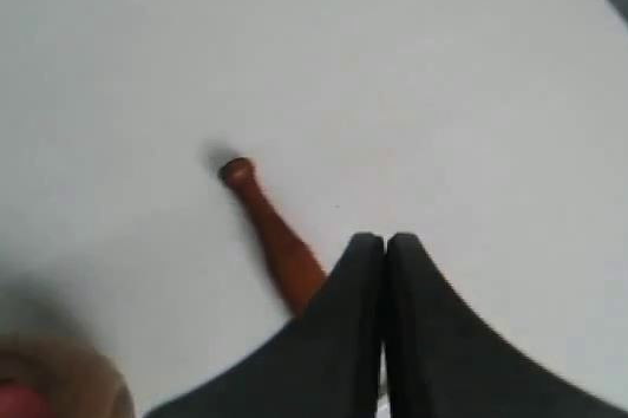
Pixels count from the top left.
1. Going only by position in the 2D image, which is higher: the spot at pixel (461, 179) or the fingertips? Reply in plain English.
In the 2D image, the spot at pixel (461, 179) appears higher than the fingertips.
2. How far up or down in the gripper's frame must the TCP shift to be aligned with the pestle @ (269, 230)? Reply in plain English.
The TCP, moving up or down in the end effector's frame to center on the pestle @ (269, 230), needs to go 4.5 inches down.
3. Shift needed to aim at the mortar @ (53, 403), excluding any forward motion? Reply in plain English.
The gripper is lined up with the mortar @ (53, 403) once it moves 5.3 inches left and 4.5 inches down.
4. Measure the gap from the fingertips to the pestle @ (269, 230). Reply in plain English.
The distance from the fingertips to the pestle @ (269, 230) is 10.7 inches.
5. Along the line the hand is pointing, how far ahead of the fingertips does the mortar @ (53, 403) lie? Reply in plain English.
The approach-axis offset between the TCP and the mortar @ (53, 403) is 3.6 inches.
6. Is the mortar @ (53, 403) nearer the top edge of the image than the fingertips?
No.
